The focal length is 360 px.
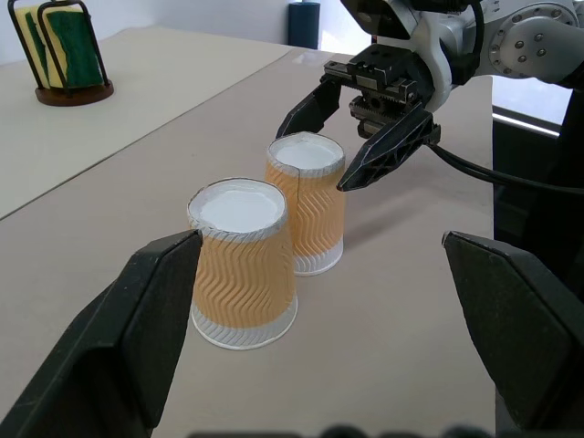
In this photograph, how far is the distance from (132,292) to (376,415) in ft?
0.57

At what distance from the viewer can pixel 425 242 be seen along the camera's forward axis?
303mm

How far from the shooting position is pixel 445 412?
0.20m

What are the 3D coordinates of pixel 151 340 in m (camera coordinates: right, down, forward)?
(-0.027, 0.023, 0.068)

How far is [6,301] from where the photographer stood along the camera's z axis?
0.24m

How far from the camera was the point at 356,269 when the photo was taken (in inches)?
10.91

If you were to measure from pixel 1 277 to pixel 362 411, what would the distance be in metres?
0.27

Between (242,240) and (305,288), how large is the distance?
3.77 inches

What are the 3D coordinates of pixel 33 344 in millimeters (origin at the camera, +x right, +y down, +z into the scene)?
(-160, 78, 219)

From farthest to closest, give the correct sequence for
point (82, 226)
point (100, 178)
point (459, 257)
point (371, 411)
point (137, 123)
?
point (137, 123)
point (100, 178)
point (82, 226)
point (371, 411)
point (459, 257)

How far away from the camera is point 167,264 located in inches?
3.03

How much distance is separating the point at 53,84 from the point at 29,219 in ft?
0.94

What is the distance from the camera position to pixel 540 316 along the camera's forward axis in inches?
2.58

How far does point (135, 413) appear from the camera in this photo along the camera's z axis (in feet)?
0.22

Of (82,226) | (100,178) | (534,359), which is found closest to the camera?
(534,359)

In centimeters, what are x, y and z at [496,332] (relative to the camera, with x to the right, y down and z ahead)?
(4.4, 2.5, 7.9)

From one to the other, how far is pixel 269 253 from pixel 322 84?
0.15m

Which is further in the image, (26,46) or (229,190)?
(26,46)

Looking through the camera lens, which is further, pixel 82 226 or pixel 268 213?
pixel 82 226

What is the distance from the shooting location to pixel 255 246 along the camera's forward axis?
0.614ft

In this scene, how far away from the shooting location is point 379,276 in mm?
272

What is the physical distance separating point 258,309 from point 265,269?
2.8 cm

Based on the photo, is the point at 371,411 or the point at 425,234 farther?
the point at 425,234
